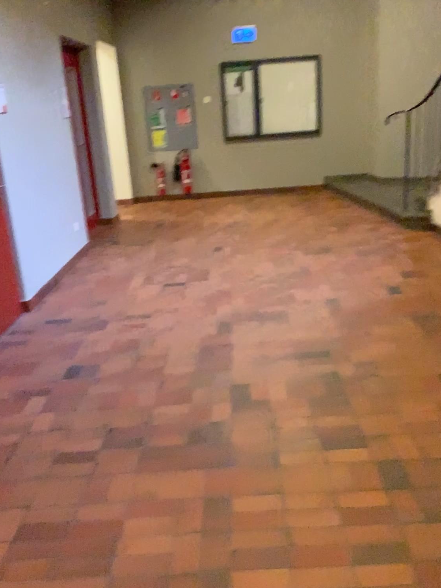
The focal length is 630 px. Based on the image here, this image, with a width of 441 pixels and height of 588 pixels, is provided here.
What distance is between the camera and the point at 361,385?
3.34m

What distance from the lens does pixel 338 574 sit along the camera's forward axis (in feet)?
6.62

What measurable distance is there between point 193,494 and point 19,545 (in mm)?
676

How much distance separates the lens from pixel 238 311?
463cm

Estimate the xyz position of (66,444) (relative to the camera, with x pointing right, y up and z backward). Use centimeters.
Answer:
(-72, -71, -294)

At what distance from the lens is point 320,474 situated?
2584mm

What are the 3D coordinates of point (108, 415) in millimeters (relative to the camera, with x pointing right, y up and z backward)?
(-577, -621, -3206)

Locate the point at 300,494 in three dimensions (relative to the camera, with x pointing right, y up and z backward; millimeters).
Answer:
(314, -792, -2454)

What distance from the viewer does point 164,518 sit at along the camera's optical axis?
2356 millimetres

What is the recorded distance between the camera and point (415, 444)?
2753 mm

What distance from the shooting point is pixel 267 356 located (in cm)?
381

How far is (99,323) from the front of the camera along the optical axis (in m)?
4.56

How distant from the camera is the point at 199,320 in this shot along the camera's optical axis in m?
4.50

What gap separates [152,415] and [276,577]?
4.30ft

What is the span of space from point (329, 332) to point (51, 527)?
2311 mm
